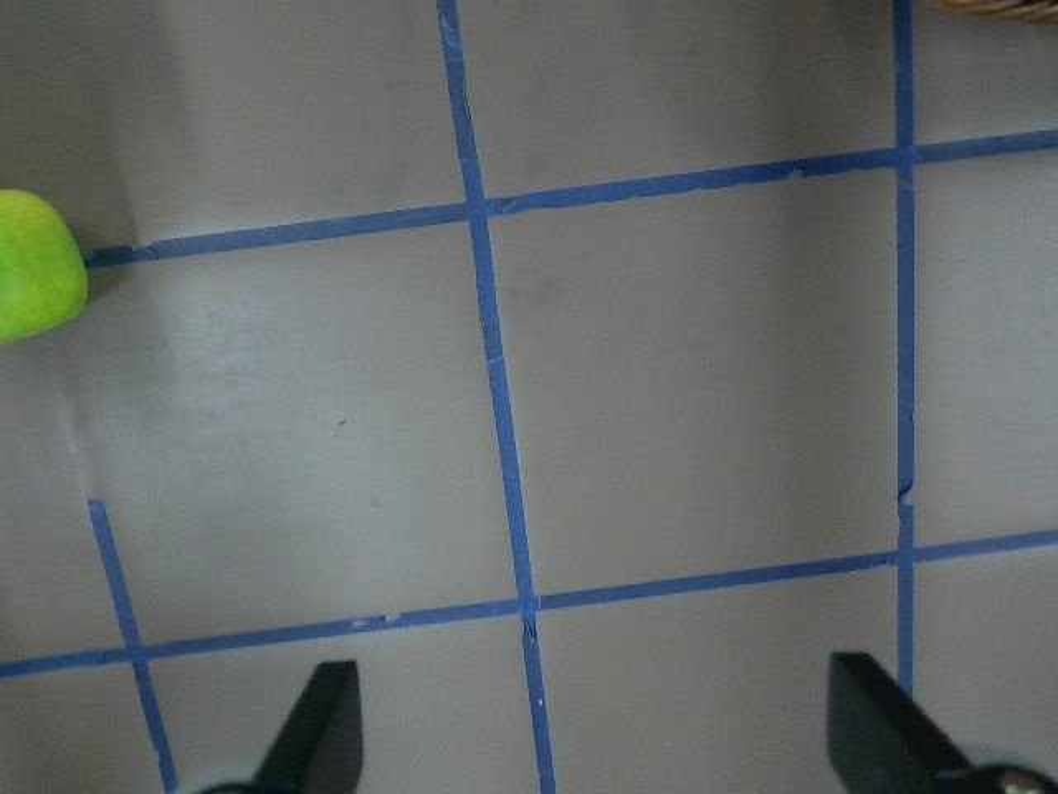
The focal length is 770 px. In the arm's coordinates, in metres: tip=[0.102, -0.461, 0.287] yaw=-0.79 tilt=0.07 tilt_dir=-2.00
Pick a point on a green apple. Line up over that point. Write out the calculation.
Green apple: at (42, 265)
Spot straight below the gripper: (542, 409)
Offset right in the picture ≈ -0.241 m
Offset up in the picture ≈ 0.088 m
Picture right, in the arm's axes = (cos(yaw), sin(yaw)) = (cos(-0.79), sin(-0.79)) = (0.704, -0.710)
Picture up, in the arm's axes = (-sin(yaw), cos(yaw)) = (0.710, 0.704)
Move = offset right × picture right + offset up × picture up = -0.241 × (0.704, -0.710) + 0.088 × (0.710, 0.704) = (-0.107, 0.233) m
New position = tip + move = (0.102, -0.461) + (-0.107, 0.233) = (-0.005, -0.228) m
Distance to move = √((-0.107)² + 0.233²) = 0.256 m
Lined up to begin with (within 0.02 m)? 0.256 ≥ 0.02, so no
